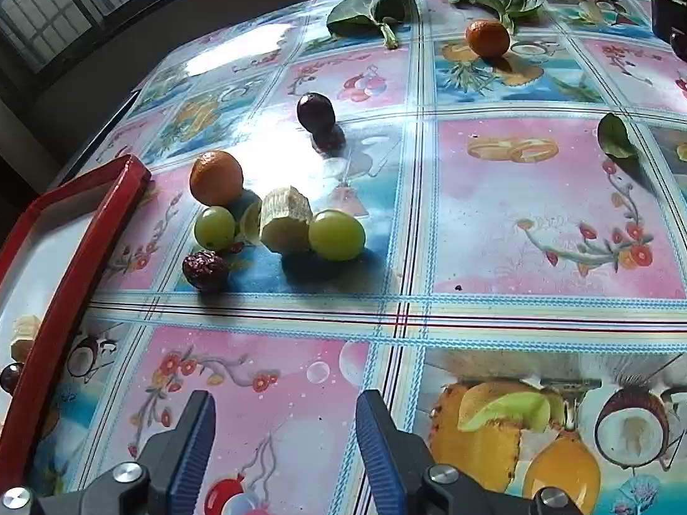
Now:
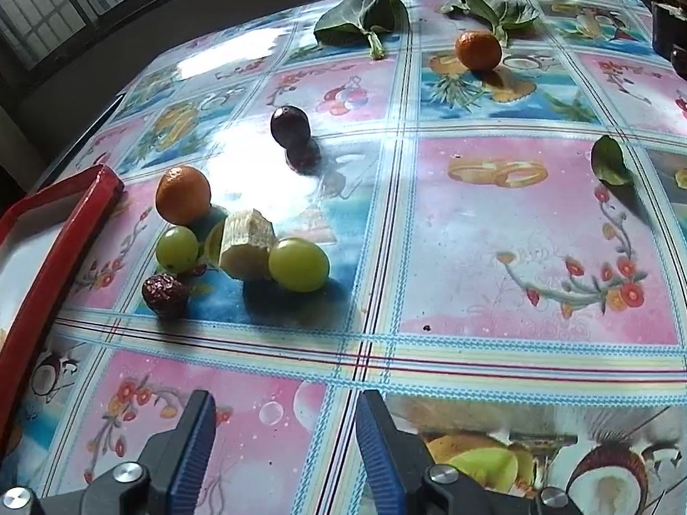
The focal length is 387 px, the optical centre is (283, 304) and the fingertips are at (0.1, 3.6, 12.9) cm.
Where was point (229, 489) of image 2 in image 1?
[280, 447]
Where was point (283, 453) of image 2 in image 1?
[332, 408]
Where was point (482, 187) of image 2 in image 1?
[499, 163]
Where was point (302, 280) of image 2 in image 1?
[340, 249]
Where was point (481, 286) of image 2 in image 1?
[505, 249]
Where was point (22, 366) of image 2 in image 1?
[57, 351]
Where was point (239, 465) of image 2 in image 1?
[289, 423]
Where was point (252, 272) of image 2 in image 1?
[292, 244]
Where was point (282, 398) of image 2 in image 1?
[328, 358]
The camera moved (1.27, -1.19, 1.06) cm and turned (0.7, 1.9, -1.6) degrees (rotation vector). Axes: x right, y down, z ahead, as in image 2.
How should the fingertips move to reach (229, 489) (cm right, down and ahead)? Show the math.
In image 1: (280, 447)
Lens distortion: too large to triangulate
Depth ≈ 13.2 cm
Right of the camera ≈ -2.0 cm
Down from the camera ≈ 6.9 cm
From the fingertips = (right, down, depth) − fingertips = (-2.0, 6.9, 13.2) − (0.1, 3.6, 12.9) = (-2.1, 3.3, 0.3) cm
Would the fingertips close on that exact spot? no
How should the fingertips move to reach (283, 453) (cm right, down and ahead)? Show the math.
In image 1: (332, 408)
Lens distortion: too large to triangulate
Depth ≈ 13.3 cm
Right of the camera ≈ 0.0 cm
Down from the camera ≈ 5.4 cm
From the fingertips = (right, down, depth) − fingertips = (0.0, 5.4, 13.3) − (0.1, 3.6, 12.9) = (-0.1, 1.8, 0.4) cm
Would the fingertips close on that exact spot? maybe
